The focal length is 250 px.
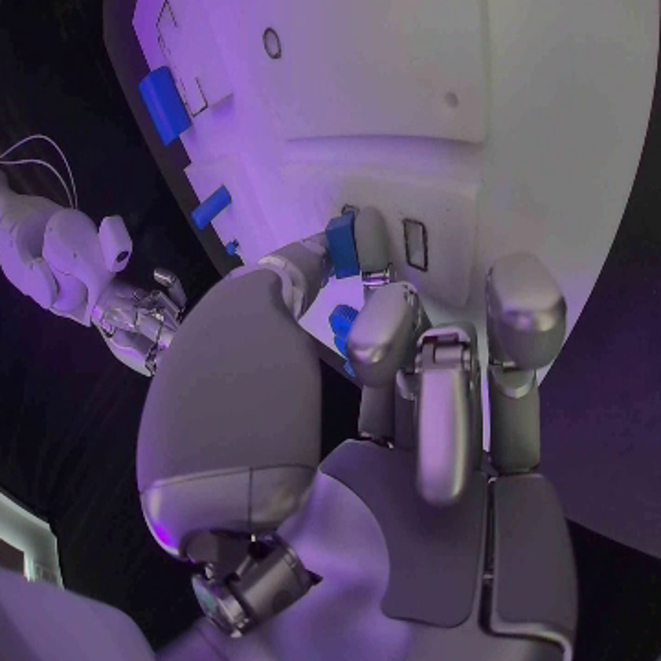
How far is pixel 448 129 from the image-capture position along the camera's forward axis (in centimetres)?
6.5

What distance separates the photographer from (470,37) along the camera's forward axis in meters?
0.043

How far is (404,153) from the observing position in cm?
8.9

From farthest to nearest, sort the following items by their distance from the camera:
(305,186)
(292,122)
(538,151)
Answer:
(305,186), (292,122), (538,151)

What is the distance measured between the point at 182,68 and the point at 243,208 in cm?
10.4

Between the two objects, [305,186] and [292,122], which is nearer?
[292,122]

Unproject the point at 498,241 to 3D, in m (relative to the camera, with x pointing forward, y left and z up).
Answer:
(0.084, -0.067, 0.028)

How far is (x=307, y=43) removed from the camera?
7.4 cm

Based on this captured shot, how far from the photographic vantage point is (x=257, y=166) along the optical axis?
6.53 inches

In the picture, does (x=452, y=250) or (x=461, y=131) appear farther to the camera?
(x=452, y=250)

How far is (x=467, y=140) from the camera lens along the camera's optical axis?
0.064 m

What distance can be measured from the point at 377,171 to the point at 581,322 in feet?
0.361

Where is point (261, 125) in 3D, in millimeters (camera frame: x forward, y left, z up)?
(135, 46, 101)

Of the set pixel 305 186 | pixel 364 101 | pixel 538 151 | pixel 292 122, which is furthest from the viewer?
pixel 305 186

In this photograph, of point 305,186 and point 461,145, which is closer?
point 461,145

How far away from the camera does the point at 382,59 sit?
0.207ft

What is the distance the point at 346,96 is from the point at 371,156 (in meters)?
0.026

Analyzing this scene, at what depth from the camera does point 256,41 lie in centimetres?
8.6

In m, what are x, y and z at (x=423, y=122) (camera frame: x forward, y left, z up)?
(0.070, -0.031, 0.056)

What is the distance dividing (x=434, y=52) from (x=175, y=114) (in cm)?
22.7

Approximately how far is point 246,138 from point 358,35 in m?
0.118

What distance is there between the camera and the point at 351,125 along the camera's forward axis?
89 millimetres

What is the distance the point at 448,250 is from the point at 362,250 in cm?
4.1
